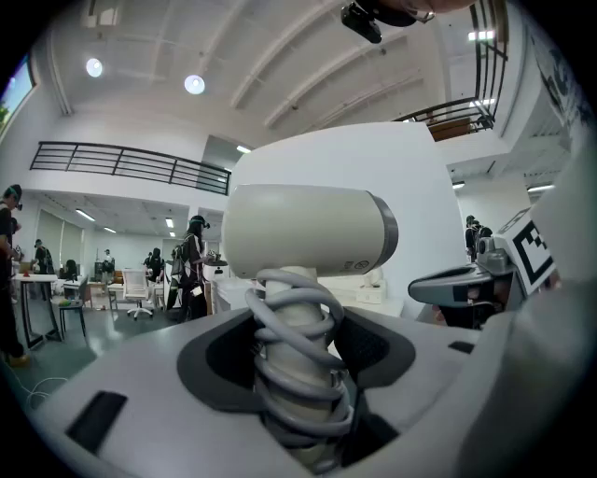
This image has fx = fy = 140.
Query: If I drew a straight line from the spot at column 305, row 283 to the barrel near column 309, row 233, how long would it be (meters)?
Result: 0.03
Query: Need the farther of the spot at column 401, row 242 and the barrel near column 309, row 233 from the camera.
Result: spot at column 401, row 242
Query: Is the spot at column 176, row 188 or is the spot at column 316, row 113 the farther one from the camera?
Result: spot at column 316, row 113
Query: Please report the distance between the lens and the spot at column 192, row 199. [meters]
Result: 2.95
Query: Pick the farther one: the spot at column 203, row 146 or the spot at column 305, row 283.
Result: spot at column 203, row 146
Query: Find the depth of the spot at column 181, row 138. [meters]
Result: 2.76
